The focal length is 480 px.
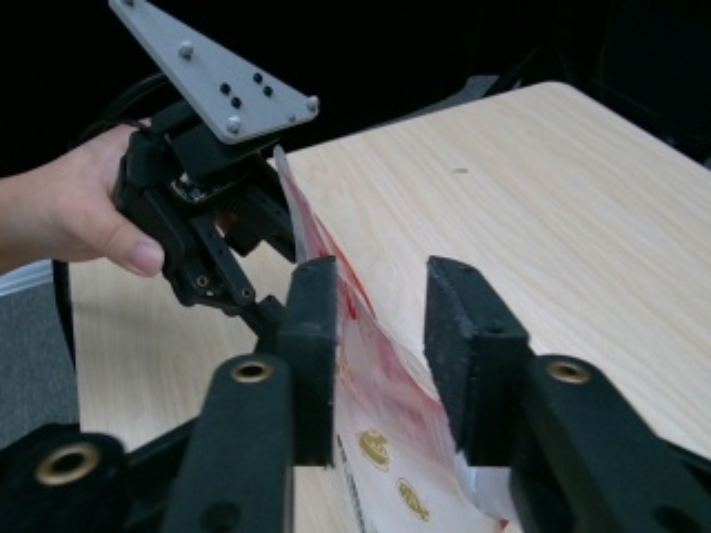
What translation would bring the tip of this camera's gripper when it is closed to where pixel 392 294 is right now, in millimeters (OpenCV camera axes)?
(24, 16, 275)

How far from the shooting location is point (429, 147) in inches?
20.55

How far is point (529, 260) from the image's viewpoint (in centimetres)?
40.8

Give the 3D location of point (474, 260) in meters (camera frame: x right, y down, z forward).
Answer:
(0.099, -0.005, 0.408)

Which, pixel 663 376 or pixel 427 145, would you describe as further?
pixel 427 145

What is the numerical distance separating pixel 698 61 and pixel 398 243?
1.339m

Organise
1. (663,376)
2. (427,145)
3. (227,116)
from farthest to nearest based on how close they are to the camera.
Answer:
1. (427,145)
2. (663,376)
3. (227,116)

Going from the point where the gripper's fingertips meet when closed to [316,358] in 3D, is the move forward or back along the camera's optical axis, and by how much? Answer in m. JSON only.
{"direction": "back", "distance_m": 0.038}

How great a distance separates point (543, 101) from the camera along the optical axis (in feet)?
1.905

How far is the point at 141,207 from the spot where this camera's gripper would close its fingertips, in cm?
15.8

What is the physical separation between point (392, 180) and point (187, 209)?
0.286m

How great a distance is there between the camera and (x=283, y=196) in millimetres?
266

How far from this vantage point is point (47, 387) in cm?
102.7

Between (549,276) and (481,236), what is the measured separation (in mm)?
67

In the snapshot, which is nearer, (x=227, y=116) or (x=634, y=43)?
(x=227, y=116)

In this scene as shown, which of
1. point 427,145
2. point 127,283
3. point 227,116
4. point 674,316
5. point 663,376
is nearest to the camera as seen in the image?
point 227,116

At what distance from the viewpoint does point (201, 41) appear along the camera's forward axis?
0.205 meters

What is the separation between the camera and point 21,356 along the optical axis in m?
1.079

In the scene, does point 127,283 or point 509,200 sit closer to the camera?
point 127,283

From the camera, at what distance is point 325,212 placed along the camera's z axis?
1.492 feet

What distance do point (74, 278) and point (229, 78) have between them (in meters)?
0.285

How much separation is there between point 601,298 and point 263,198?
0.275 metres

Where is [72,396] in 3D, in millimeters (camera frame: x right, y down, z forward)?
(-607, 279, 1012)

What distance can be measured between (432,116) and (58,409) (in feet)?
3.153

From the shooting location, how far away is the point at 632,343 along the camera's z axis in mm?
352

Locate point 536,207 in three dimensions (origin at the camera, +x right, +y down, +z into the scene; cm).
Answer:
(16.7, -5.5, 45.1)

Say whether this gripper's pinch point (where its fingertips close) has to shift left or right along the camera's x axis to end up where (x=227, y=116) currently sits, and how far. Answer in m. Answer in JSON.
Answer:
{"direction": "left", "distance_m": 0.061}
